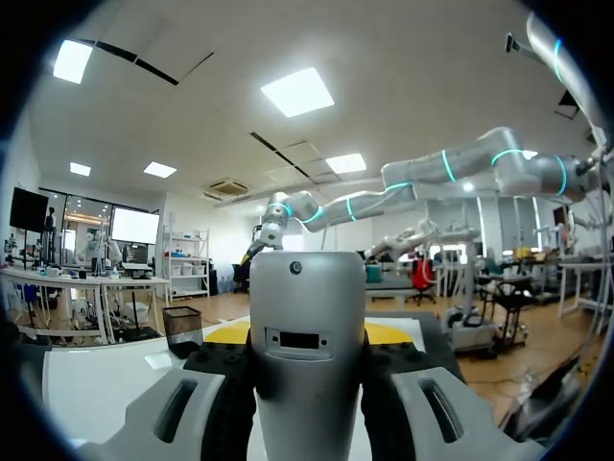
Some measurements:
> does the camera sit more than 2 m from point [169, 168]
Yes
> Depth difference? point [425, 210] vs. point [374, 181].
About 0.65 m
> Please report the distance between the lens and point [250, 172].
About 3.62 m
> Are the camera and point [194, 198] separated by more than 2 m?
Yes
